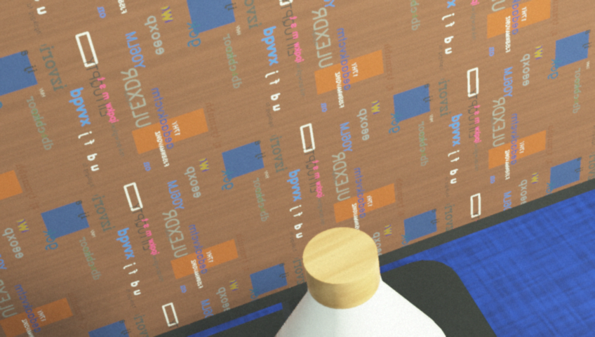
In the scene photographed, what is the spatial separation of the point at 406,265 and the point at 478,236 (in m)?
0.07

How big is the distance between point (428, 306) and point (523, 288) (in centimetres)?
7.3

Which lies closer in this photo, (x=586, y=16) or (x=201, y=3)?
(x=201, y=3)

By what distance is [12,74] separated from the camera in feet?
1.72

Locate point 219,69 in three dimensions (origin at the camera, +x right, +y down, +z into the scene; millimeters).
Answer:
(-38, -48, 563)

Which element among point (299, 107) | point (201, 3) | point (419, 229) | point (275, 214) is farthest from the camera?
point (419, 229)

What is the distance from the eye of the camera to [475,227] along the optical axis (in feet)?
2.32

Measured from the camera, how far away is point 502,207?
0.70m

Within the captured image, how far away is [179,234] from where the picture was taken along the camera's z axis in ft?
2.05

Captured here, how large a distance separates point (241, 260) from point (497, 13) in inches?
7.80

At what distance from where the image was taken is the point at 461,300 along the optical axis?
818 mm

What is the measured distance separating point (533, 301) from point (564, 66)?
23.4cm

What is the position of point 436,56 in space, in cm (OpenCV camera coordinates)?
(7.3, -5.9, 60.6)

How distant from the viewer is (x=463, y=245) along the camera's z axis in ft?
2.85

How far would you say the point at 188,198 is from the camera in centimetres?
61.0

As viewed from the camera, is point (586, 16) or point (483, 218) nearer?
point (586, 16)

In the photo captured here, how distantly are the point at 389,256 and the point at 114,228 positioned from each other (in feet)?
0.59

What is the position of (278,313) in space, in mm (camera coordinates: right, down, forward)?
(-14, 105, 829)

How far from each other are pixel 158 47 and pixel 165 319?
0.622 feet

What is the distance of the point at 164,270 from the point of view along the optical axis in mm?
638

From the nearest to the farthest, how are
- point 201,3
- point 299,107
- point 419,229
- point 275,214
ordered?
point 201,3, point 299,107, point 275,214, point 419,229

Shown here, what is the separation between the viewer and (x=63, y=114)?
1.796ft

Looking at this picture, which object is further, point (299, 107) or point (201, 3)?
point (299, 107)
